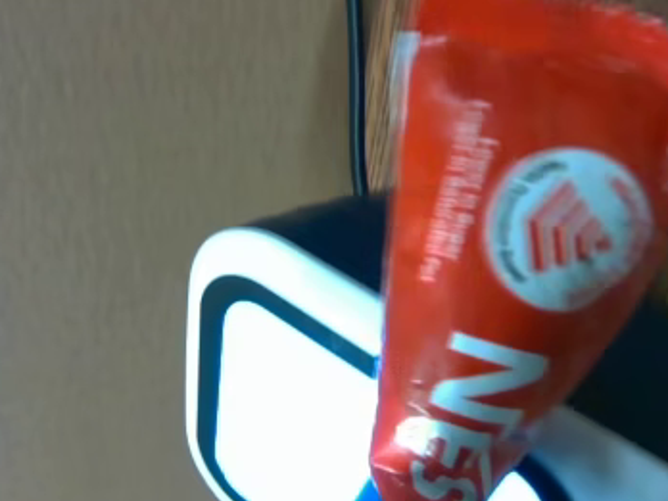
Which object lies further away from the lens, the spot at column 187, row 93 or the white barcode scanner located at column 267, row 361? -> spot at column 187, row 93
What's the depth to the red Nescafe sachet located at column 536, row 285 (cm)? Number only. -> 6.0
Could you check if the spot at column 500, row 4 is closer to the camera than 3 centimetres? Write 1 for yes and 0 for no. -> 0
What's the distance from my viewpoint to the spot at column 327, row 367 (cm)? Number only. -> 12.0
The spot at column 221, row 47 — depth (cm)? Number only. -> 18.0
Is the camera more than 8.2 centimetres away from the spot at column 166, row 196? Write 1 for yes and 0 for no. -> 1
